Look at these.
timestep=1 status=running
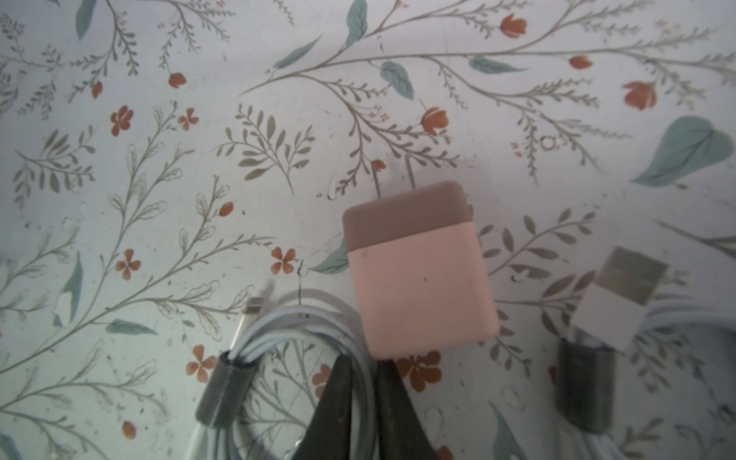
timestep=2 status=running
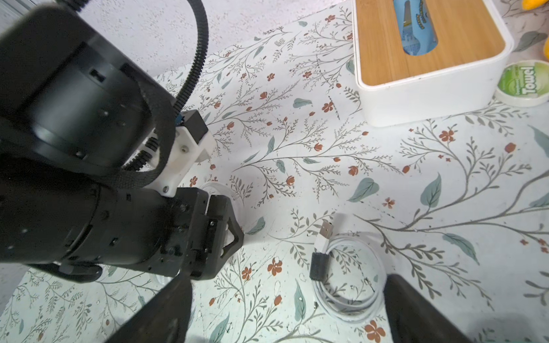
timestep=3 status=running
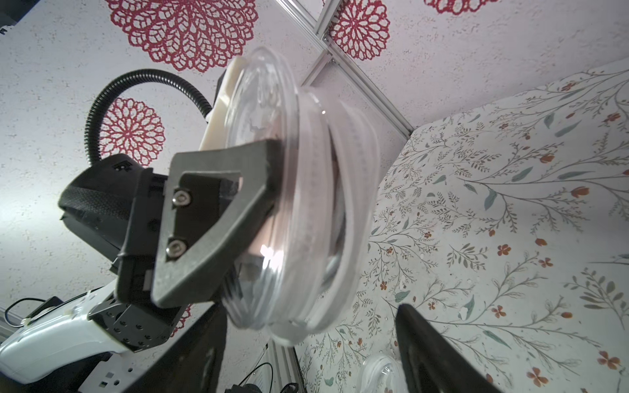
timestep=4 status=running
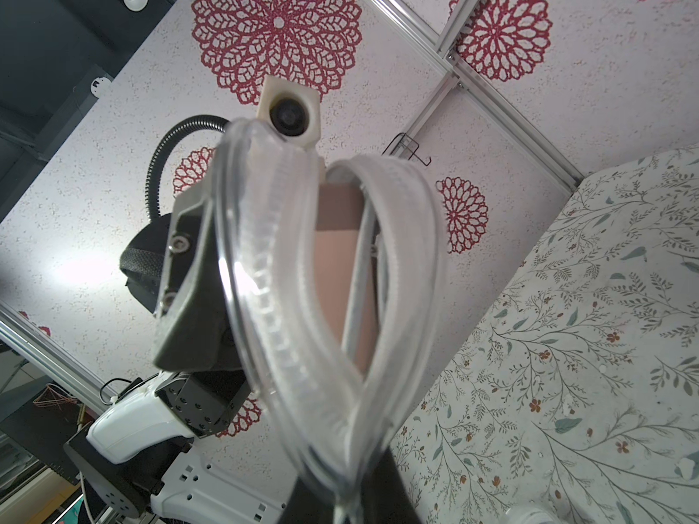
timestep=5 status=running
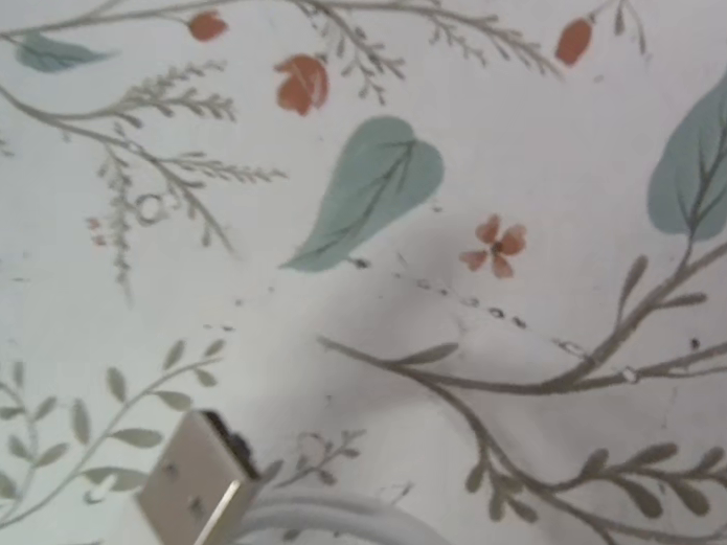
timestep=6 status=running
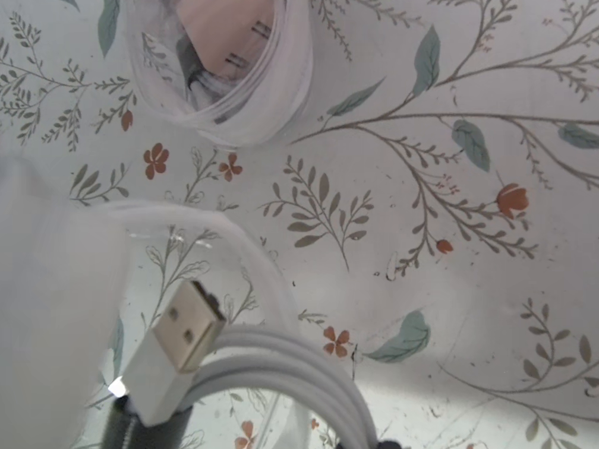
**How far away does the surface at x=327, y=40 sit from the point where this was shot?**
Roughly 19.1 cm.

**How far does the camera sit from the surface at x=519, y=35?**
The camera is 15.2 cm from the surface at x=519, y=35.

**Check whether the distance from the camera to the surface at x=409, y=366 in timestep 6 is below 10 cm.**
no

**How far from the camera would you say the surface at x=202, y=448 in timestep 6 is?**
It's 18.3 cm away.

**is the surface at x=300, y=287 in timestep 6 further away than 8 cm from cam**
yes

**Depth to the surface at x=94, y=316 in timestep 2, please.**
I'd say 34.2 cm.

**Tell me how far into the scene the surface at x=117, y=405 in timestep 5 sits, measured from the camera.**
Approximately 14.7 cm.

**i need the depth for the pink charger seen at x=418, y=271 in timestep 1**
8.0 cm or so.

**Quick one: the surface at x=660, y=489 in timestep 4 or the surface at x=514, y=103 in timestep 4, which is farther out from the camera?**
That would be the surface at x=514, y=103 in timestep 4.

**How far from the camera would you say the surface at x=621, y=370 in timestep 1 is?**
It's about 8.6 cm away.

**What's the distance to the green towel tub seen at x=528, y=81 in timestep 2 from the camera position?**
About 18.9 cm from the camera.

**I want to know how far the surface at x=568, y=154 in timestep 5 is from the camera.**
Estimated at 12.4 cm.

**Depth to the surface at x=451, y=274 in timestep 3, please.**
I'd estimate 34.3 cm.

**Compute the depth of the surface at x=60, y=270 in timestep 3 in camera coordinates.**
The surface at x=60, y=270 in timestep 3 sits about 53.8 cm away.

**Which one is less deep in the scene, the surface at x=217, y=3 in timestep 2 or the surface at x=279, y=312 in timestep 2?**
The surface at x=279, y=312 in timestep 2 is nearer.

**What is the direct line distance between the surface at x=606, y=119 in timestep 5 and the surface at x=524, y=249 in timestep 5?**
Roughly 2.6 cm.

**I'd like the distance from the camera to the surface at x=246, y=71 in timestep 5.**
15.2 cm, roughly.

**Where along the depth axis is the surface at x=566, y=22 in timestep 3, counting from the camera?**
Maybe 35.6 cm.

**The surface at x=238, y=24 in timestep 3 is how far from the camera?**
Depth: 63.1 cm.

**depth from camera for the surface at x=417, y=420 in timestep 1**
6.6 cm.

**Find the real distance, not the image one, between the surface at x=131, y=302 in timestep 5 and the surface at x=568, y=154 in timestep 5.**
They're about 8.9 cm apart.

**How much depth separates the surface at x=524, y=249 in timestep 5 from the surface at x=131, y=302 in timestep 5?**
Around 2.7 cm deeper.

